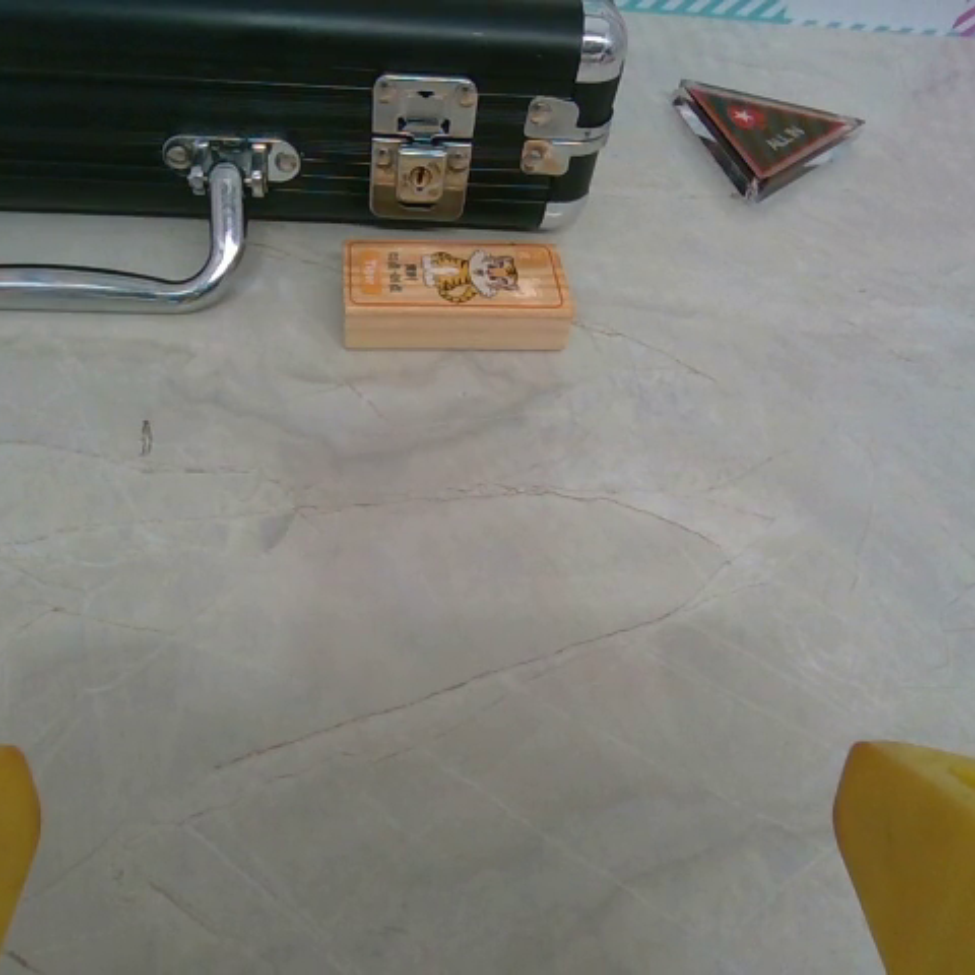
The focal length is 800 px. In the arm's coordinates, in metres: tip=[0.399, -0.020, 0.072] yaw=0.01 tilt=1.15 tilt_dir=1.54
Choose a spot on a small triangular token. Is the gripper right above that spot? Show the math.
Small triangular token: at (766, 143)
Where the gripper would land: (402, 901)
Error right in the image ~ 0.124 m
Error up in the image ~ 0.240 m
Image right, in the arm's axes = (cos(yaw), sin(yaw)) = (cos(0.01), sin(0.01)) = (1.000, 0.010)
Image up, in the arm's axes = (-sin(yaw), cos(yaw)) = (-0.010, 1.000)
Move = error right * image right + error up * image up = 0.124 * (1.000, 0.010) + 0.240 * (-0.010, 1.000) = (0.122, 0.241) m
Target = tip + move = (0.399, -0.020) + (0.122, 0.241) = (0.521, 0.221) m
Length of the move = sqrt(0.122**2 + 0.241**2) = 0.270 m
Lined up (within 0.02 m)? 0.270 >= 0.02, so no
